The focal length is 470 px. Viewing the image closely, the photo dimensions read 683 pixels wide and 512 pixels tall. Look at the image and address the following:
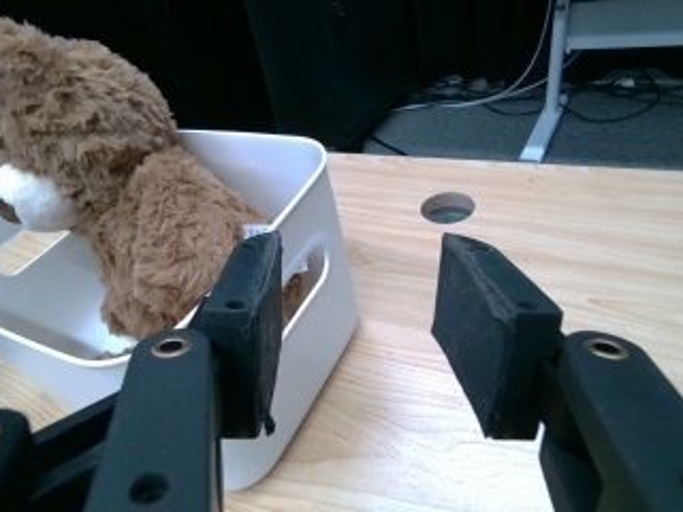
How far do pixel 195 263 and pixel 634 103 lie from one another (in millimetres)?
1881

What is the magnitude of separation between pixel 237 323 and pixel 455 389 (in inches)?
10.18

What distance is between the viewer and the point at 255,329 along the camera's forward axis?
75 mm

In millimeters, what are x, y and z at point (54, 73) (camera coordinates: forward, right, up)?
(252, -161, 103)

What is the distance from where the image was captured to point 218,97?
166.6 centimetres

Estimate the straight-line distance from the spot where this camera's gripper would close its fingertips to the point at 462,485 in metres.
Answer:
0.201

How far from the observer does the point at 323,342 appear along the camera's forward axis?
0.966ft

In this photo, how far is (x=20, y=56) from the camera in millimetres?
243

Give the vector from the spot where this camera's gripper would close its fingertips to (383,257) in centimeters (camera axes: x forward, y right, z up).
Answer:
(30.0, 3.2, 0.5)

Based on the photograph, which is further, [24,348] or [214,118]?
[214,118]

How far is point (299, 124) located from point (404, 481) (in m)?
1.594

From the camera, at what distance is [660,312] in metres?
0.315

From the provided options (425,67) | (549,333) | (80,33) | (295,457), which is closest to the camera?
(549,333)

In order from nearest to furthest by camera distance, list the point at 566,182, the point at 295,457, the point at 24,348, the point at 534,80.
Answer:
the point at 24,348
the point at 295,457
the point at 566,182
the point at 534,80

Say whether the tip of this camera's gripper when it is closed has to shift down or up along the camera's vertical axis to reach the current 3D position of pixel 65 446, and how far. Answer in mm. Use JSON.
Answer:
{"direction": "down", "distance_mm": 20}

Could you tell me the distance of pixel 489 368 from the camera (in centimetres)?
8.1

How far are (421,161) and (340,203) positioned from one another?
10.7 cm

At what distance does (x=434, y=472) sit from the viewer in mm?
267

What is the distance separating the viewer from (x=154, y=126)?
299mm

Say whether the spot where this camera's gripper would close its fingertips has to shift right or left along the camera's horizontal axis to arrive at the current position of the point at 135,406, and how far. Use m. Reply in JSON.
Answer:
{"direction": "left", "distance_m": 0.030}

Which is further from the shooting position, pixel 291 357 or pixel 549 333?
pixel 291 357

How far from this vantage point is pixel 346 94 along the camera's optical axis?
5.301 ft

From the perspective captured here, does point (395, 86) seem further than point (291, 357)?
Yes

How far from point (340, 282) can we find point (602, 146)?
1513 millimetres

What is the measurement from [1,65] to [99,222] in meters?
0.100

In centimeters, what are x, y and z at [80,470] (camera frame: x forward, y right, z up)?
(5.8, -3.4, -2.8)

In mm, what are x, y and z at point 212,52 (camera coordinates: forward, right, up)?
(1577, -446, 703)
